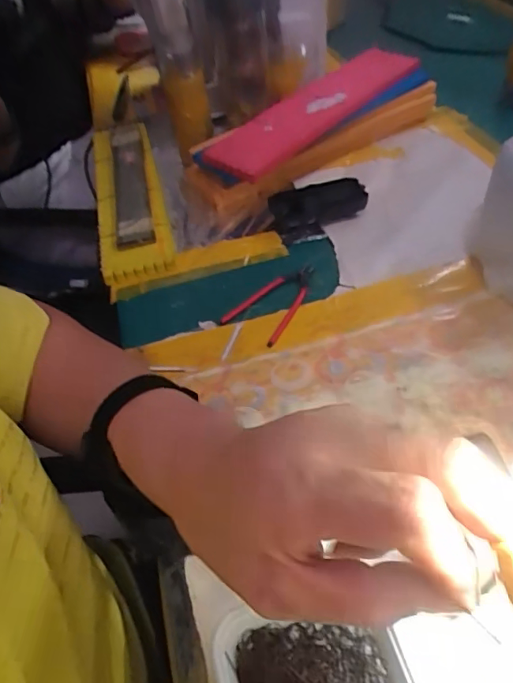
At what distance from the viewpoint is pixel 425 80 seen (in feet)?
2.86

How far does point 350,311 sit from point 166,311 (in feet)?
0.64

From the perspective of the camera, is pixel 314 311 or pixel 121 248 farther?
pixel 121 248

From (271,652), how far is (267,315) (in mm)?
307

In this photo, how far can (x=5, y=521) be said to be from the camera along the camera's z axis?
0.899 ft

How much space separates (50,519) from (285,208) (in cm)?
45.4

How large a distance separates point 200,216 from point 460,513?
58.5cm

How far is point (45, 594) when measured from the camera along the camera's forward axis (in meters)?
0.29

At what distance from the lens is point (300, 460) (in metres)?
0.18

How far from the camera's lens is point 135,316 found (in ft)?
1.80

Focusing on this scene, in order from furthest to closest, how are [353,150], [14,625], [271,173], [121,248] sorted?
[353,150]
[271,173]
[121,248]
[14,625]

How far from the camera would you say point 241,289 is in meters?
0.56

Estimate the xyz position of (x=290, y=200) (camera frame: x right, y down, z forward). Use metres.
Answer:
(0.042, -0.177, 0.645)

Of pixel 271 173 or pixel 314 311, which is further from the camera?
pixel 271 173

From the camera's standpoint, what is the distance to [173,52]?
25.95 inches

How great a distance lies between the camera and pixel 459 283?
1.775 feet

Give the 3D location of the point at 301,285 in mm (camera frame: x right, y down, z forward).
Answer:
(49, -60, 552)

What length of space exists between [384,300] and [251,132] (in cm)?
31.0

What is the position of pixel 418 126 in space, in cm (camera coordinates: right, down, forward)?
(26.6, -35.2, 84.3)

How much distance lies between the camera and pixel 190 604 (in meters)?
0.34

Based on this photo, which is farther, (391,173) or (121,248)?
(391,173)

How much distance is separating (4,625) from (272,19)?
0.82 metres

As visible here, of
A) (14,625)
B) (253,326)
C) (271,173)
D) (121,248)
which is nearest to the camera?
(14,625)
